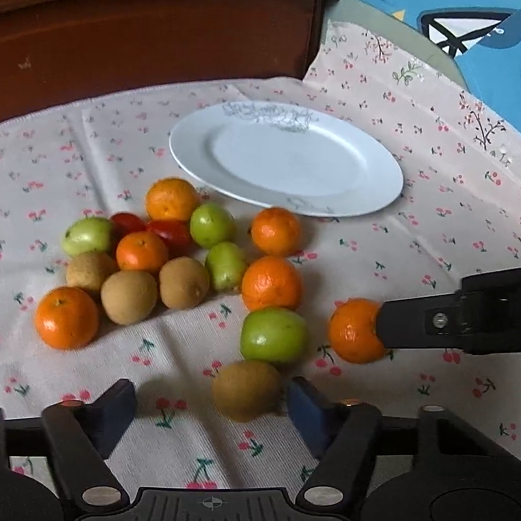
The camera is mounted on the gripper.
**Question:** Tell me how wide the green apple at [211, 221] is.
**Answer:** ~2.6 centimeters

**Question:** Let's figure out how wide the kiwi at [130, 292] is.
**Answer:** ~2.9 centimeters

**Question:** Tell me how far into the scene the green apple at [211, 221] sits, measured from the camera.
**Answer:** ~21.1 centimeters

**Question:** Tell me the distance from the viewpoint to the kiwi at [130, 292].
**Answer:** ~18.5 centimeters

